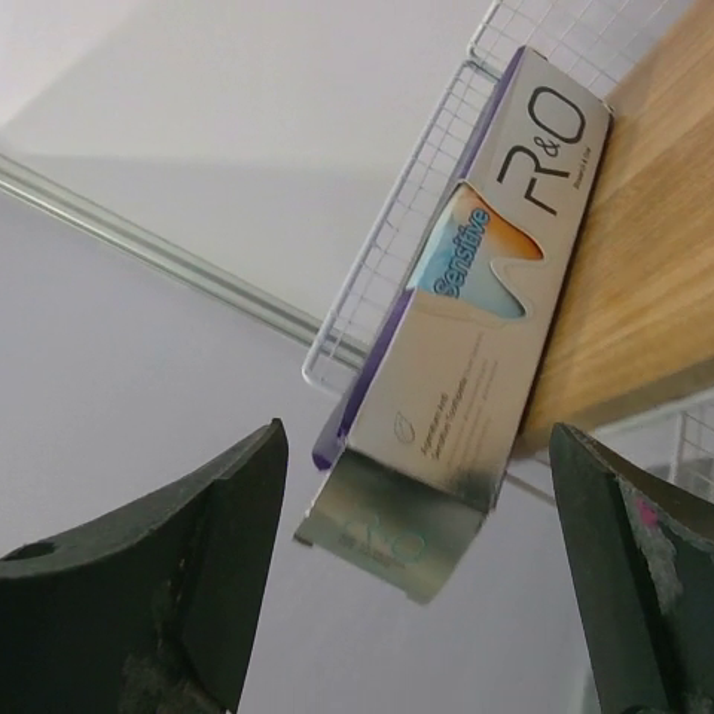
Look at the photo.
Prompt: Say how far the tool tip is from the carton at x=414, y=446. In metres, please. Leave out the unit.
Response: 0.017

